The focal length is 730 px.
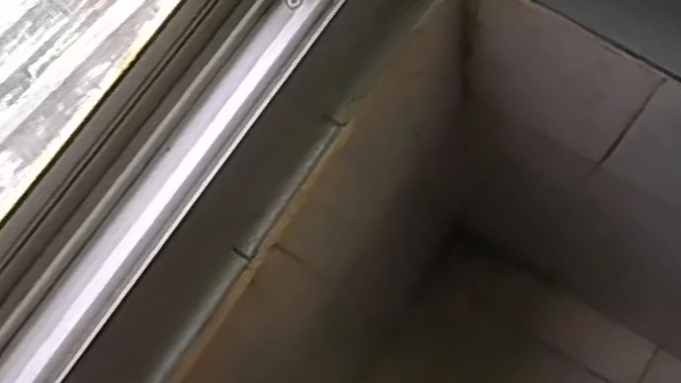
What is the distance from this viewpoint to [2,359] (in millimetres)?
440

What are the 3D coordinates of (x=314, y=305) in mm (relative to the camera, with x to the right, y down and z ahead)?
(-37, 191, 1251)

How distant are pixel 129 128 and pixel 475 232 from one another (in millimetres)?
834

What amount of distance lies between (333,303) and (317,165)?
790 mm

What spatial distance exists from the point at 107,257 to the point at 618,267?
3.301ft

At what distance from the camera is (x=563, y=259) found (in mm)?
1257

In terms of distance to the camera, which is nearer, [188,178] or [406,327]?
[188,178]

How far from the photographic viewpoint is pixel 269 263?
4.009ft

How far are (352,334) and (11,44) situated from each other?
1.485m

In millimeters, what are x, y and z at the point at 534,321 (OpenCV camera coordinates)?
(349, 231, 1264)

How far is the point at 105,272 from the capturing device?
46.7 cm

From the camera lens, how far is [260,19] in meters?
0.507

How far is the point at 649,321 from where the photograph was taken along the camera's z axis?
1.238 metres

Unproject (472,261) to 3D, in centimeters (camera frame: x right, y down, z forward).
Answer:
(23.5, 12.1, 125.5)

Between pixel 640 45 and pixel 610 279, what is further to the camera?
pixel 610 279

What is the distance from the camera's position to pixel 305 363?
1.269 meters

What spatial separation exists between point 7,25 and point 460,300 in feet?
5.470

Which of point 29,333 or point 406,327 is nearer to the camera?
point 29,333

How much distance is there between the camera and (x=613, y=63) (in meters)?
0.502

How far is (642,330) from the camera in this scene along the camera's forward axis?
4.092ft

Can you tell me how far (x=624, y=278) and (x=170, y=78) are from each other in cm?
98.6
